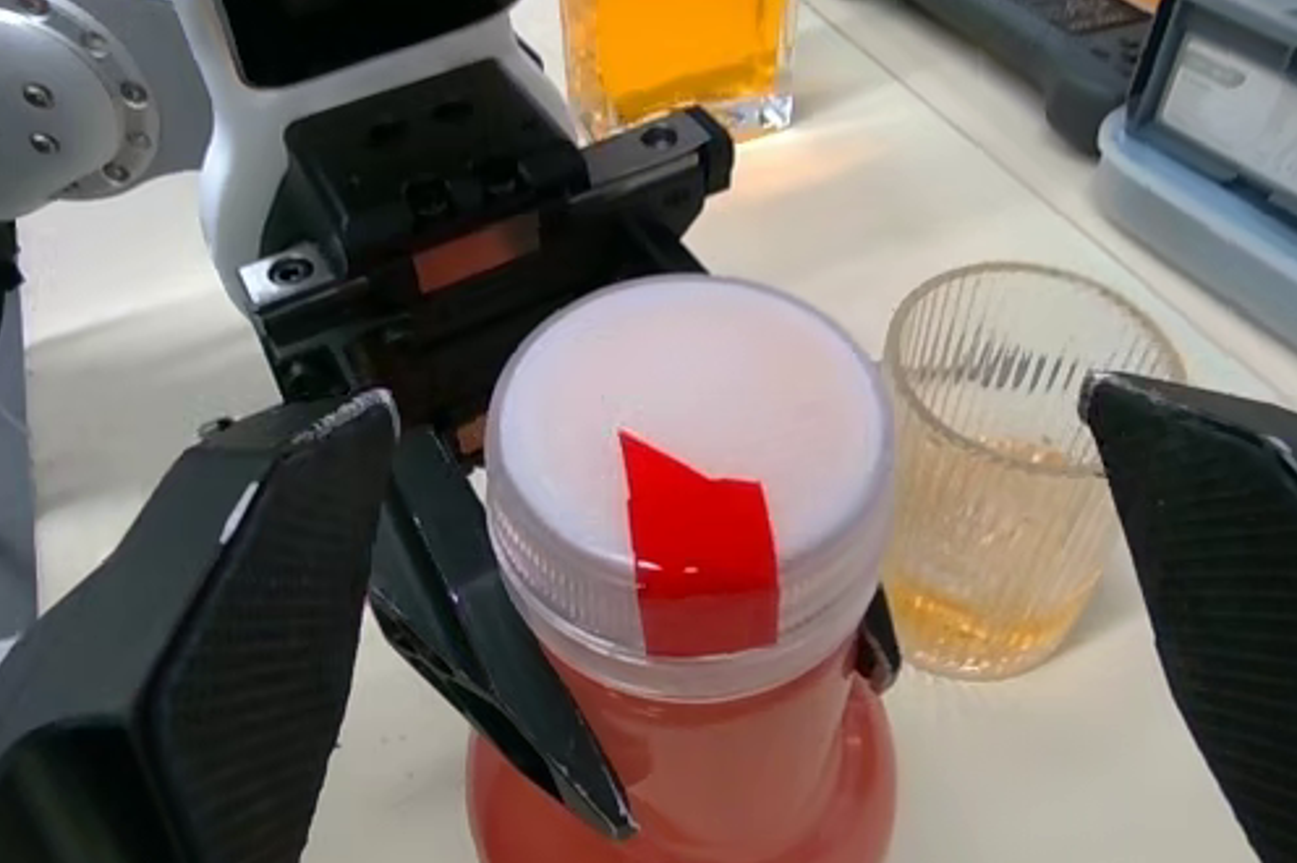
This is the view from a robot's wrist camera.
### Set the gripper width for the white cap at (715,372): how wide is it? In cm, please. Round it.
Approx. 4 centimeters.

### Can you tell how far the white cap at (715,372) is from the camera? In cm, please. Round it.
Approx. 10 centimeters.

